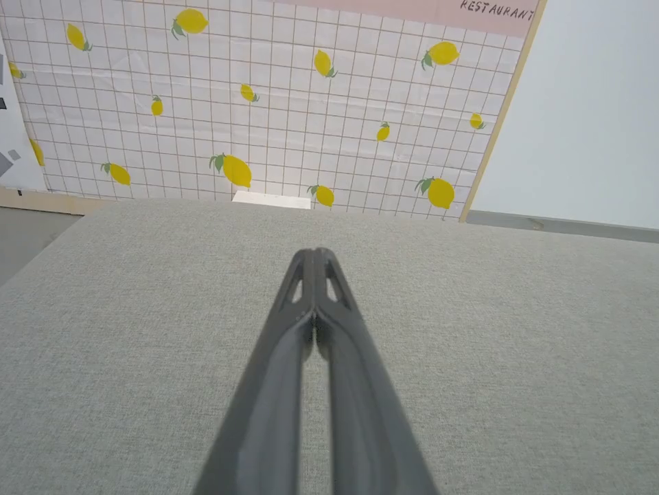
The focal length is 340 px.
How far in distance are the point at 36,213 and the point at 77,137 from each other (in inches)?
13.89

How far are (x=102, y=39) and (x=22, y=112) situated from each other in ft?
1.067

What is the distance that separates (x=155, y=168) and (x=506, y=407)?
3.214ft

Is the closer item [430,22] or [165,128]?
[430,22]

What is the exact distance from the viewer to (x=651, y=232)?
4.399 ft

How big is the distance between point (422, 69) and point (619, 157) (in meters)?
0.827

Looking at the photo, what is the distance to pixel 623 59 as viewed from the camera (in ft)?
3.225

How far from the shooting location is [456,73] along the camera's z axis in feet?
2.700

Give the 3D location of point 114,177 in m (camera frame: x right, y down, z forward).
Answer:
(-0.635, -0.206, 0.929)

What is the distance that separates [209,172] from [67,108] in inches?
15.77

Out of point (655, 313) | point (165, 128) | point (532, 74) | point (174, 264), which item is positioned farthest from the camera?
point (532, 74)

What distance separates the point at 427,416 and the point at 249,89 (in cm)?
82.1

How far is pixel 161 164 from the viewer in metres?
0.914

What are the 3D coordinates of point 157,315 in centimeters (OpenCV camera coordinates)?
(-14.2, 5.7, 26.7)

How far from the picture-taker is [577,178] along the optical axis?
1.189m

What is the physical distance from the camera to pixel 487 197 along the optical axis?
1208mm

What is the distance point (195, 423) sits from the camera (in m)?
0.203

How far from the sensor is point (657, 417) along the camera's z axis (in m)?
0.250

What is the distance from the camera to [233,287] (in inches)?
12.02

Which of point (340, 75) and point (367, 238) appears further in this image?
point (340, 75)

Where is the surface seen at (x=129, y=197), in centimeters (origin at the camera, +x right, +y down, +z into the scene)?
(-60.6, -15.1, 96.0)

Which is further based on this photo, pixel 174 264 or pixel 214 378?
pixel 174 264

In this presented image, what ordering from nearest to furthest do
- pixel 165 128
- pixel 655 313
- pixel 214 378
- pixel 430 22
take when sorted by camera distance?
1. pixel 214 378
2. pixel 655 313
3. pixel 430 22
4. pixel 165 128
